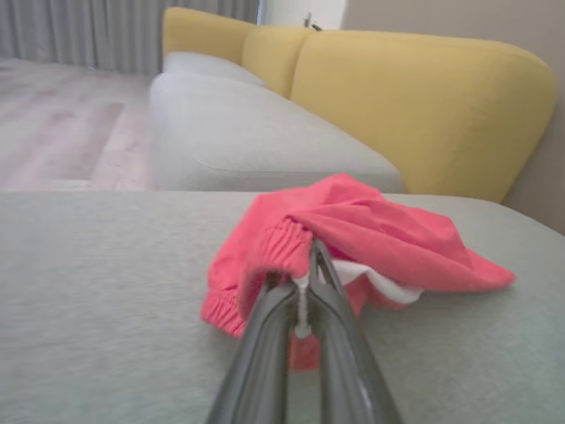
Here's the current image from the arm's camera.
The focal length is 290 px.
[request] Estimate the distance that separates the spot at column 379, row 23 and the yellow backrest at column 424, row 106. I need it in cm. No need to be exact.
[reply] 91
[request] Depth to the spot at column 115, row 90, please. I need it in cm. No need to be exact.
[reply] 230
[request] Which is more close to camera, the spot at column 282, row 28 or the spot at column 394, row 86?
[reply] spot at column 394, row 86
[request] checking depth order, the yellow backrest at column 424, row 106 or the spot at column 156, row 29 nearer the camera?
[reply] yellow backrest at column 424, row 106
